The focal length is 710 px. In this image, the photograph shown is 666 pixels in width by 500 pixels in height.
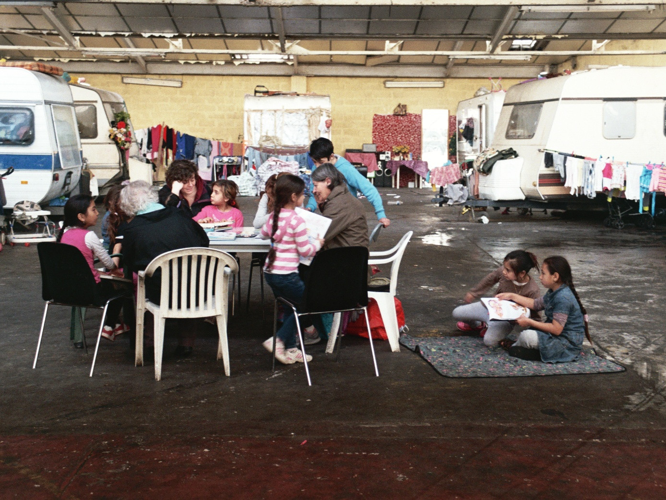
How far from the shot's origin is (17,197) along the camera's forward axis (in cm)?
1095

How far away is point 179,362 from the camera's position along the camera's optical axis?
4.57m

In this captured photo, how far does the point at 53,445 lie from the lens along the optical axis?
330 cm

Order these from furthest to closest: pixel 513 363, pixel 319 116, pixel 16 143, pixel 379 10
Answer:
pixel 319 116, pixel 379 10, pixel 16 143, pixel 513 363

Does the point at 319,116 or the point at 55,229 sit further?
the point at 319,116

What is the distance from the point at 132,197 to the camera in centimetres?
465

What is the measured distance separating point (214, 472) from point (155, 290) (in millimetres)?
1607

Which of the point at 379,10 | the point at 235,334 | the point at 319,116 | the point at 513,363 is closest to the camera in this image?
the point at 513,363

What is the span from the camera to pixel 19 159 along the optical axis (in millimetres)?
10847

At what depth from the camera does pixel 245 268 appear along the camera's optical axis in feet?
26.7

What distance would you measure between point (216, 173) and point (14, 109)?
9813mm

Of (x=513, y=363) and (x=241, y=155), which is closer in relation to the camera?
(x=513, y=363)

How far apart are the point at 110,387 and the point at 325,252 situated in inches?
57.0

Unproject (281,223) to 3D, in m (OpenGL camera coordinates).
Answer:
(-0.31, 0.16, -4.29)

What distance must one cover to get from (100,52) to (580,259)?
14.6 metres

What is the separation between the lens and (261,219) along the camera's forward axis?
17.8ft

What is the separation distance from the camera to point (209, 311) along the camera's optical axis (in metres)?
4.20

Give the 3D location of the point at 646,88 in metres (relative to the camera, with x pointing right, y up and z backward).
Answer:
(5.18, 2.66, -11.73)

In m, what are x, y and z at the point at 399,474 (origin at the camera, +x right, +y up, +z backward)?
(0.28, -0.94, -3.00)

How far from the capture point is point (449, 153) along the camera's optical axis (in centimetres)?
2162

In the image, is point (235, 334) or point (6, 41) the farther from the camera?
point (6, 41)

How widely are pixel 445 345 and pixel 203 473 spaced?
2326 millimetres

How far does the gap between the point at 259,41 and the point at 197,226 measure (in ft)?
54.0
